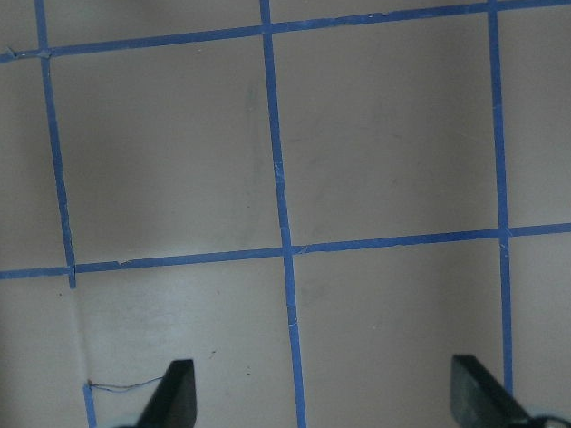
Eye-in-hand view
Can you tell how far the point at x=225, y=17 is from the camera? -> Roughly 17.7in
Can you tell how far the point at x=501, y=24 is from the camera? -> Roughly 17.3in
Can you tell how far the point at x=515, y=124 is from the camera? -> Roughly 17.6in
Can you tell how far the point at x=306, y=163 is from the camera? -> Roughly 18.1in
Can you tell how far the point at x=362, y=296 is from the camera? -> Roughly 18.6in
